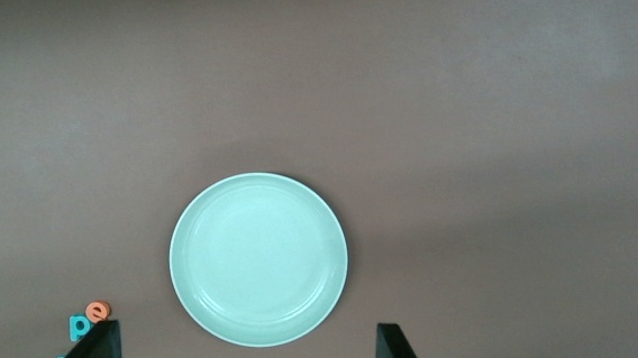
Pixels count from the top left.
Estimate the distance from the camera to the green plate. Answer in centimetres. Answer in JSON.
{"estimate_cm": 50.4}

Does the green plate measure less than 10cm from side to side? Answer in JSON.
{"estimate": false}

